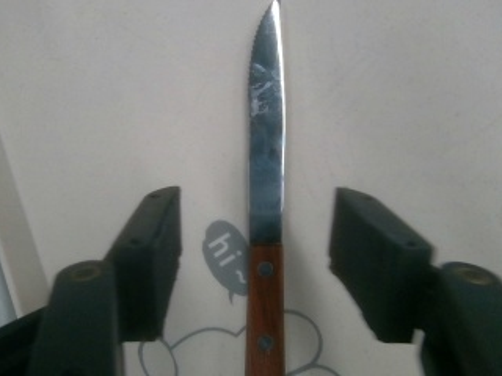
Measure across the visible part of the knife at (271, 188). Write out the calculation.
Actual span ≈ 1.3 cm
Edges: (250, 188), (283, 188)
Span in pixels = 283 − 250 = 33 px
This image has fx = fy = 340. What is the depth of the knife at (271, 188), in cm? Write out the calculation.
Depth = focal length × actual span / span in pixels = 340 × 1.3 / 33 = 13.4 cm
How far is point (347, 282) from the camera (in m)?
0.089
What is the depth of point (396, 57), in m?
0.147
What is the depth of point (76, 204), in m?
0.149
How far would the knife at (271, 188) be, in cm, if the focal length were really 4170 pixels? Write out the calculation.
Depth = focal length × actual span / span in pixels = 4170 × 1.3 / 33 = 164.3 cm
